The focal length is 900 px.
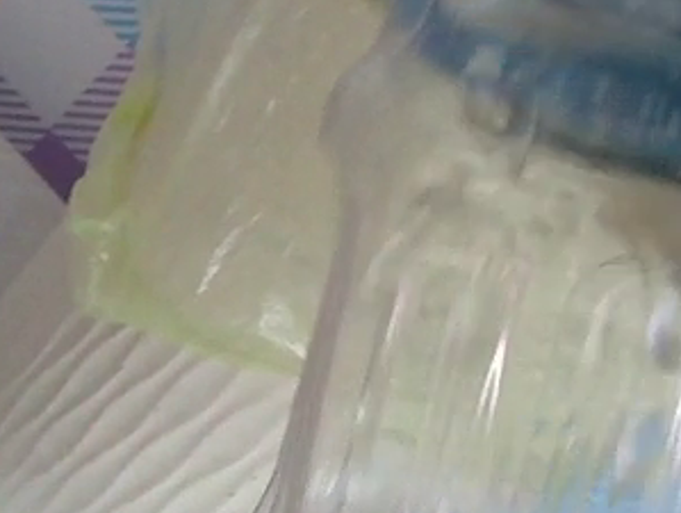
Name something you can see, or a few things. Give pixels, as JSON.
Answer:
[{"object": "clear bottle", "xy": [609, 388]}]

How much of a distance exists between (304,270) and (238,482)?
0.296 feet

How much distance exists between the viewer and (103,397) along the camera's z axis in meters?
0.34

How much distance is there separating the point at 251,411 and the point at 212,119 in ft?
0.32

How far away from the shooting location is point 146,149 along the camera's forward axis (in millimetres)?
320

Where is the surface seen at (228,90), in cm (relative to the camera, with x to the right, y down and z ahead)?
(-3.4, -5.2, 28.4)

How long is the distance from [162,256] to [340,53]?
0.09 meters

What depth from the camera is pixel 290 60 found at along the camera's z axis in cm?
27.3

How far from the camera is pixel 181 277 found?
300 millimetres

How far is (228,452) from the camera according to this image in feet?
1.04

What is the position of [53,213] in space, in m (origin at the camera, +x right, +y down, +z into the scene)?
(-0.182, -0.028, 0.585)

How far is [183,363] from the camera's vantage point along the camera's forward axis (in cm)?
31.5

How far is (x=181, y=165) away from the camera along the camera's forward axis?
0.975 feet

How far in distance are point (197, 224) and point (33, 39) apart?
423mm

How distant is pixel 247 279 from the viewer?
28.8 centimetres
